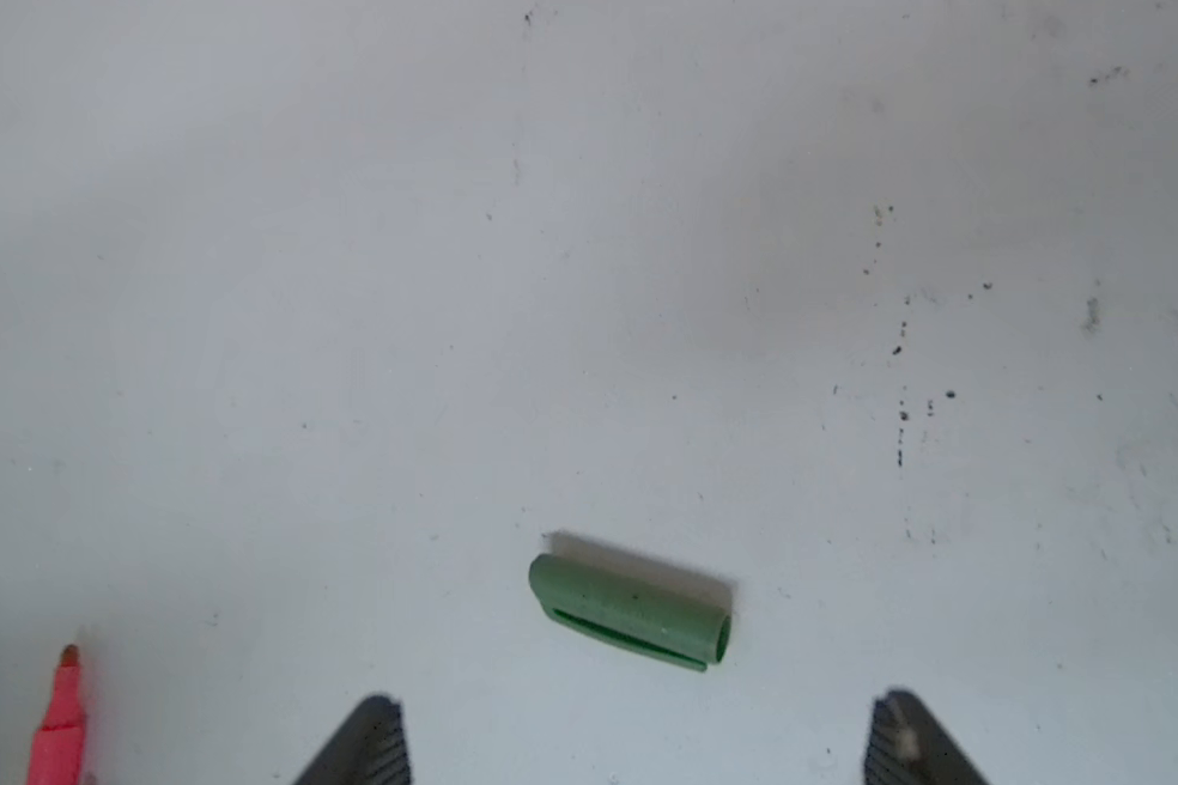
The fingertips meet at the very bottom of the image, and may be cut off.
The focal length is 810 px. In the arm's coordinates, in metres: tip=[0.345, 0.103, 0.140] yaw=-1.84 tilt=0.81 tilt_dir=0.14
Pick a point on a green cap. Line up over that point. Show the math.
Green cap: at (630, 610)
Spot straight below the gripper: (816, 615)
Error right in the picture: about -0.048 m
Error up in the picture: about 0.000 m
Picture right, in the arm's axes = (cos(yaw), sin(yaw)) = (cos(-1.84), sin(-1.84)) = (-0.266, -0.964)
Picture up, in the arm's axes = (-sin(yaw), cos(yaw)) = (0.964, -0.266)
Move = error right * picture right + error up * picture up = -0.048 * (-0.266, -0.964) + 0.000 * (0.964, -0.266) = (0.013, 0.046) m
Target = tip + move = (0.345, 0.103) + (0.013, 0.046) = (0.358, 0.149) m
Distance to move = sqrt(0.013^2 + 0.046^2) = 0.048 m
Lined up before moving (within 0.02 m)? 0.048 >= 0.02, so no
